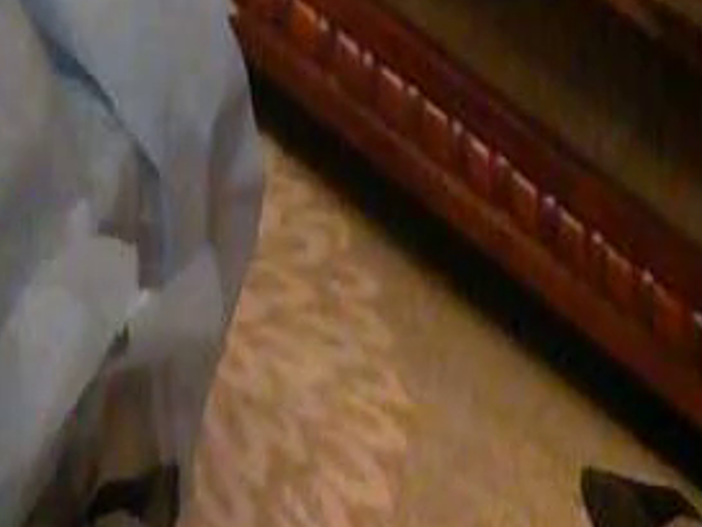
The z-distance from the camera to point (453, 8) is 0.617 meters.
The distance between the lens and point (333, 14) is 0.645 meters.
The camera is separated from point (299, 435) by 0.555 meters.
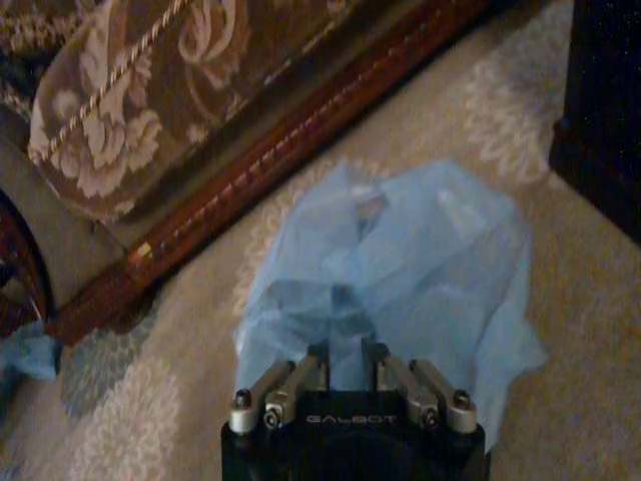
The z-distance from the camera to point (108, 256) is 0.777 meters.
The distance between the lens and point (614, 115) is 0.443 meters.
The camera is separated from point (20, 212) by 0.666 meters.
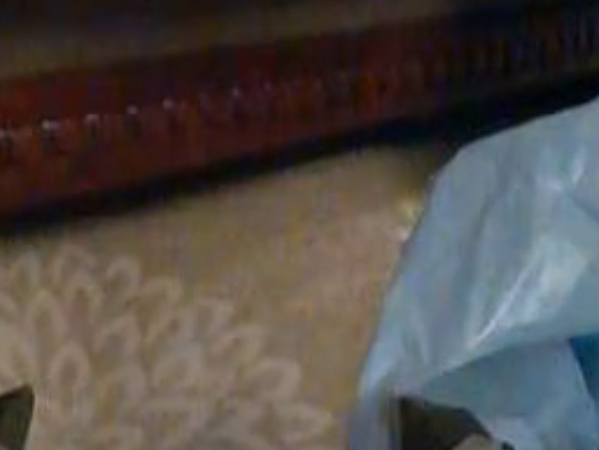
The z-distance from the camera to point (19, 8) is 0.564 meters.
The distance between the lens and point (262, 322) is 0.729 meters.
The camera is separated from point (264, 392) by 0.662 meters.
